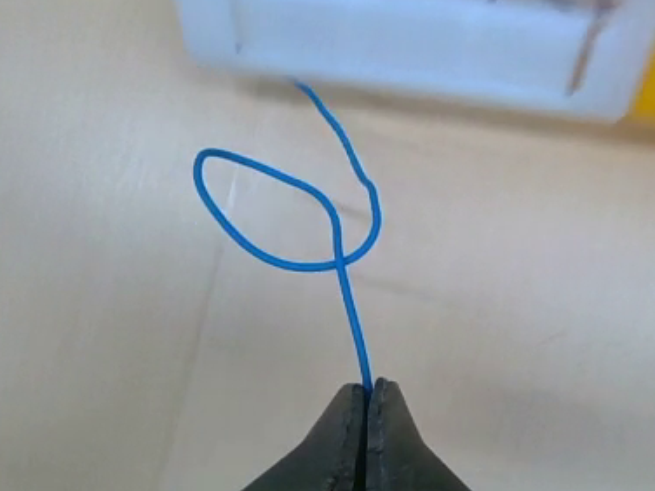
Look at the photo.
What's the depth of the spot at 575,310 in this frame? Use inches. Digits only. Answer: 8.1
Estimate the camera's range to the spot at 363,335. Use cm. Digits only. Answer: 21.3
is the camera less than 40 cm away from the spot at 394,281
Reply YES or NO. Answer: YES.
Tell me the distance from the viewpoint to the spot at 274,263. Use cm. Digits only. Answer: 21.7
